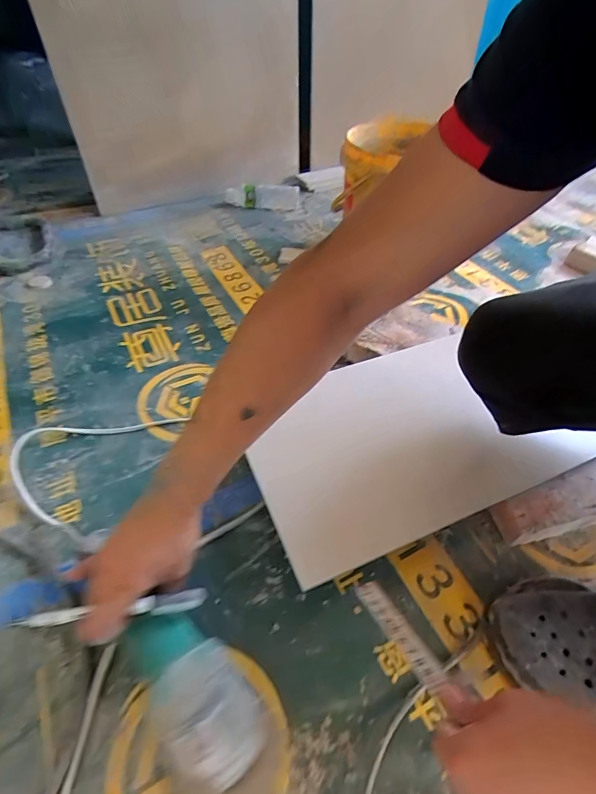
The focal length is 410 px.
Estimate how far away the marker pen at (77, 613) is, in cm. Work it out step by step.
Edges: (11, 625), (206, 596)
Physical size parallel to the image plane: about 17.7 cm
Size in the image = sqrt((206 - 11)^2 + (625 - 596)^2) = 197 px
Depth = focal length * physical size / size in the image = 410 * 17.7 / 197 = 36.8 cm
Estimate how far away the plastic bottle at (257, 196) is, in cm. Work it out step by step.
Edges: (223, 198), (300, 198)
Physical size parallel to the image plane: about 21.6 cm
Size in the image = 300 - 223 = 77 px
Depth = focal length * physical size / size in the image = 410 * 21.6 / 77 = 115.0 cm
